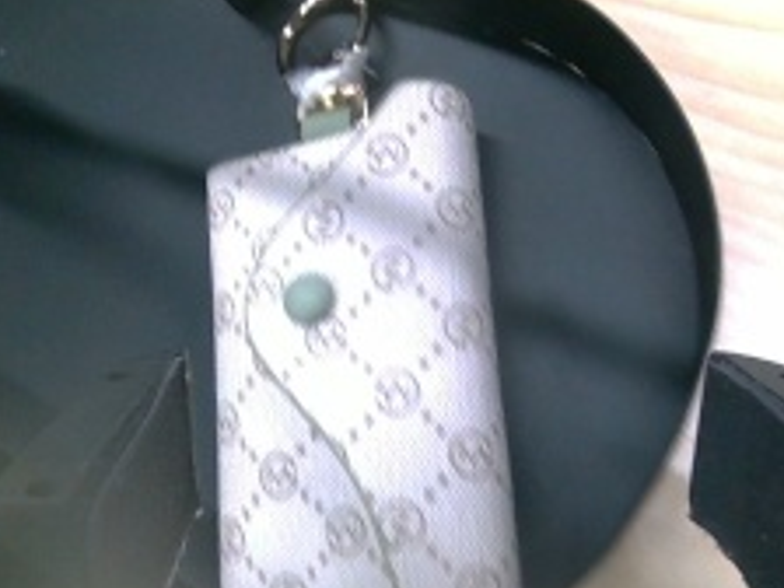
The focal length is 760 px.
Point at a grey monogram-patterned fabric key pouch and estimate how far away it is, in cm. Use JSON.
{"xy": [365, 477], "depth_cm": 14.6}
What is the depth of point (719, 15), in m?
0.166
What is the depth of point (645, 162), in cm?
16.1
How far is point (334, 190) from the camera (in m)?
0.157
